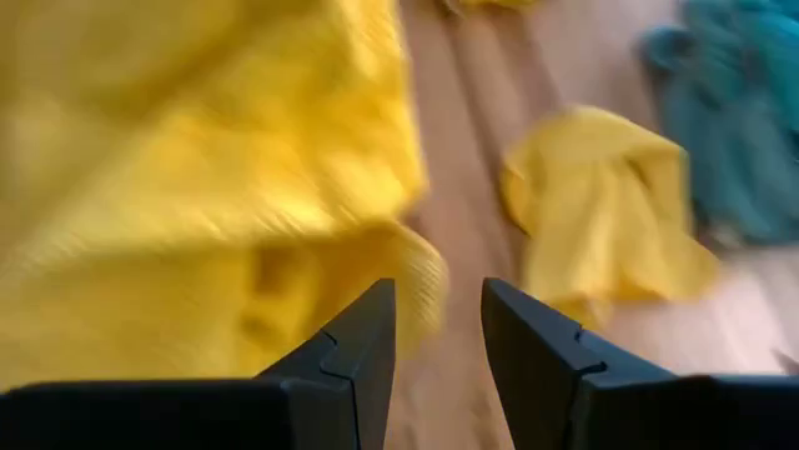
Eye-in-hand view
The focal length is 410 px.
1. How much more must the gripper move forward for its fingers to be level with the yellow towel @ (594, 173)?
approx. 6.9 inches
2. How much more must the gripper move forward for its fingers to be level with the cloth @ (722, 63)?
approx. 9.5 inches
3. how much do we shift the wrist sideways to center the fingers on the yellow towel @ (594, 173)
right by 4.7 inches
4. Is the cloth @ (722, 63) on the left or right of the gripper as seen in the photo?
right
5. Estimate the vertical offset, in the tool frame, from the end-effector axis to the cloth @ (722, 63).
up by 2.6 inches
